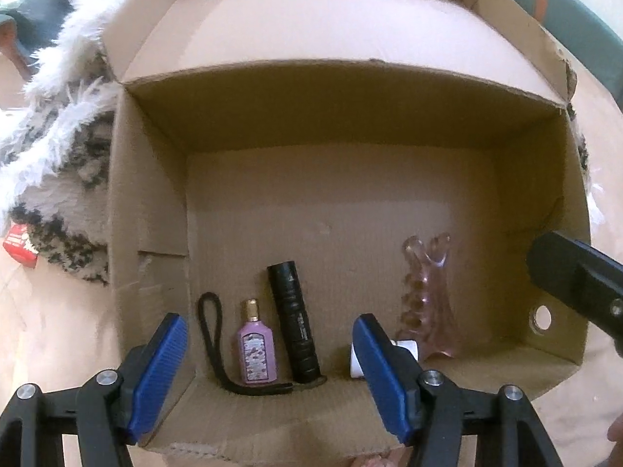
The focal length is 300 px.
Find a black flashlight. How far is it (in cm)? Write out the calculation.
Position in the image: (295, 325)
Endpoints: (279, 328), (308, 321)
Size in pixels = √((308 - 279)² + (328 - 321)²) = 30 px
Real size ≈ 2.0 cm
Depth = focal length × real size / size in pixels = 300 × 2.0 / 30 = 20.0 cm
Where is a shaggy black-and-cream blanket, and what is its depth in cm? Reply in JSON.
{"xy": [64, 179], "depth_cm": 18.6}
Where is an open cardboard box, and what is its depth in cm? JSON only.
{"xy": [146, 218], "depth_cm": 15.0}
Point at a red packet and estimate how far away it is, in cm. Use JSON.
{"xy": [20, 243], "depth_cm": 24.6}
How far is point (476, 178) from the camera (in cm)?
21.1
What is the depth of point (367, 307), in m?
0.206
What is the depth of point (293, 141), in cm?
21.0
